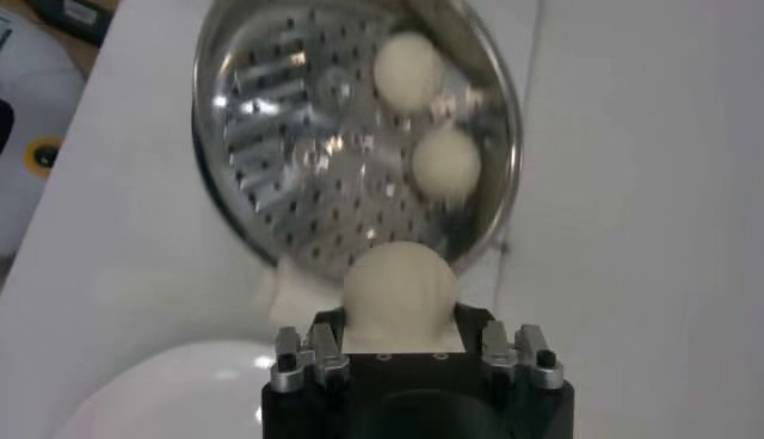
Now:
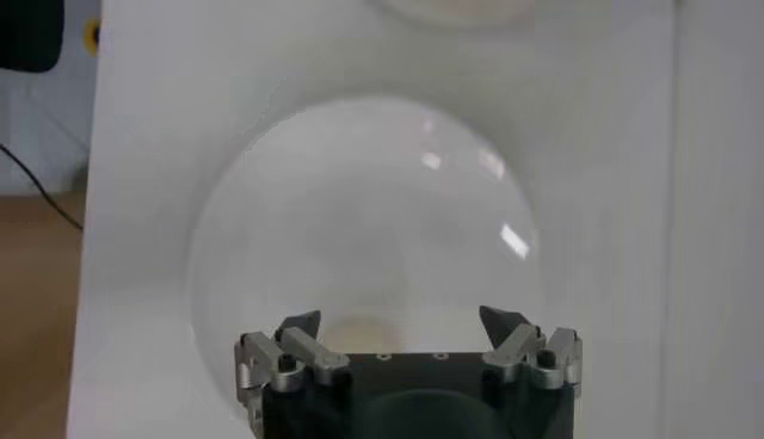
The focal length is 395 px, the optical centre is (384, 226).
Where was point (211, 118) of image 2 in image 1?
[91, 340]
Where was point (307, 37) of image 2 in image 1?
[189, 277]
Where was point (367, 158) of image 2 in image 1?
[217, 378]
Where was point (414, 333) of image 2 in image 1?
out of view
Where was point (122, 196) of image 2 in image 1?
out of view
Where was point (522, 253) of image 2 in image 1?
out of view
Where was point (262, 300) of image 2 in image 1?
out of view
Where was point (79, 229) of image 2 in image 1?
out of view
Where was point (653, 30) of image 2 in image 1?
[479, 273]
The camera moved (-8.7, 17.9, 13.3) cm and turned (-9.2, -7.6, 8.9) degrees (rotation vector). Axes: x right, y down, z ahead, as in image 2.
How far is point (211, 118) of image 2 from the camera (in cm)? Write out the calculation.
Same point in image 1: (91, 340)
Lens distortion: small
Without the rotation = (91, 340) rotated by (9.2, 7.6, -8.9) degrees = (188, 303)
Parallax in y = 303 - 118 = 185 px
Pixels from centre = 303 - 226 = 77 px
Depth = (focal length · move down - pixels from centre · move ahead) / parallax = (395 · 17.9 - 77 · 13.3) / 185 = (7070.5 - 1024.1) / 185 = 6046.4 / 185 = 32.7 cm
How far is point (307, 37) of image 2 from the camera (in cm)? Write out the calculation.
Same point in image 1: (189, 277)
Lens distortion: small
Without the rotation = (189, 277) rotated by (9.2, 7.6, -8.9) degrees = (257, 236)
Parallax in y = 236 - 37 = 199 px
Pixels from centre = 236 - 226 = 10 px
Depth = (focal length · move down - pixels from centre · move ahead) / parallax = (395 · 17.9 - 10 · 13.3) / 199 = (7070.5 - 133) / 199 = 6937.5 / 199 = 34.9 cm
